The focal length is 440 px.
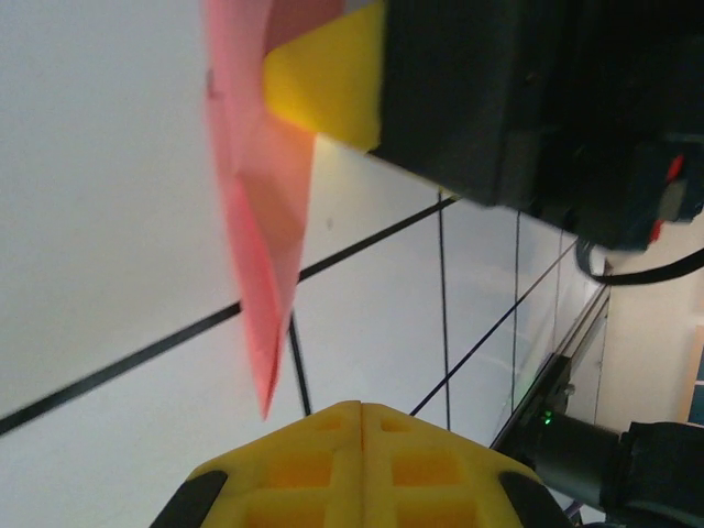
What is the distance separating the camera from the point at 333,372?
0.554 ft

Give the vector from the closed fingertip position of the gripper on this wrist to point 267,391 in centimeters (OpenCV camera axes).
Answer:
(-2.8, 0.6, 4.8)

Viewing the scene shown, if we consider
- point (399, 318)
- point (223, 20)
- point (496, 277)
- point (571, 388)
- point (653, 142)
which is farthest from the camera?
point (571, 388)

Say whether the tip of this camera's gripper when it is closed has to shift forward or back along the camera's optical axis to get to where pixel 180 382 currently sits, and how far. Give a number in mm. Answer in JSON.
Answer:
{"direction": "forward", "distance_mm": 25}

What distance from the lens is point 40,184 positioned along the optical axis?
0.087 m

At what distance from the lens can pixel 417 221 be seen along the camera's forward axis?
19.6 cm

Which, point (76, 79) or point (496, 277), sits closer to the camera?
point (76, 79)

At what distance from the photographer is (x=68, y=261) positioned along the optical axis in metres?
0.094

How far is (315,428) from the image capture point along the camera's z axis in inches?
3.07

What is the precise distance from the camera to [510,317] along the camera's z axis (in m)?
0.311

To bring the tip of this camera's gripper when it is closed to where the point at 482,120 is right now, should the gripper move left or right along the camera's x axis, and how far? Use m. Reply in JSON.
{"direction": "right", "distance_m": 0.028}

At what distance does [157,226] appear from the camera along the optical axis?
10.7cm

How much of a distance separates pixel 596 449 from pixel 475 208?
0.752ft

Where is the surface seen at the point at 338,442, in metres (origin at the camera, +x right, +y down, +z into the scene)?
(-0.002, 0.030, 0.073)

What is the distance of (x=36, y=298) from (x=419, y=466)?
0.084 metres

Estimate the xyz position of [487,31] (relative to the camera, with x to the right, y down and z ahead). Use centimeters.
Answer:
(2.8, -4.8, 8.8)

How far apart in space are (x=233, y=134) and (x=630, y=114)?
0.095m

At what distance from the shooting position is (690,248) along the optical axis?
1.723 ft

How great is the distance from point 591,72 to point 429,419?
19.3 centimetres

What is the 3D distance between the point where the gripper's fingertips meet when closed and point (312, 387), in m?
0.070

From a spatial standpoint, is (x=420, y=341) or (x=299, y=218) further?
(x=420, y=341)

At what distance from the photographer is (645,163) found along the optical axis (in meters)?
0.088

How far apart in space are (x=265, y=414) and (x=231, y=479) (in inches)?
3.26

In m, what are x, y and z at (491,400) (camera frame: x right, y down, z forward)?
(0.101, 0.096, 0.310)

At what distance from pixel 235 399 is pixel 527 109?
0.372 ft

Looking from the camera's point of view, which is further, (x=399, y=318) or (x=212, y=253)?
(x=399, y=318)

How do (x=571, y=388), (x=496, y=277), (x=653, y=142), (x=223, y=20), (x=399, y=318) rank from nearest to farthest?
(x=653, y=142) → (x=223, y=20) → (x=399, y=318) → (x=496, y=277) → (x=571, y=388)
